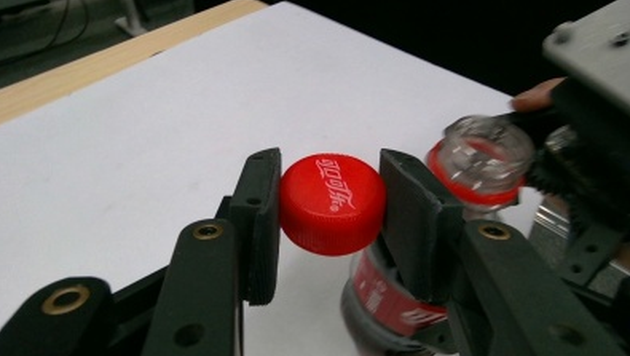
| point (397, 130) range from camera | 419 mm. |
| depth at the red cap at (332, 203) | 96 mm. |
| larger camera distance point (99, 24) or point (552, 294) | Point (99, 24). |
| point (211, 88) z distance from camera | 428 mm. |
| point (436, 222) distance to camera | 78 mm. |
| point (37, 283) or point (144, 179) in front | Point (37, 283). |
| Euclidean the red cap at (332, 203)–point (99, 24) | 1888 mm. |
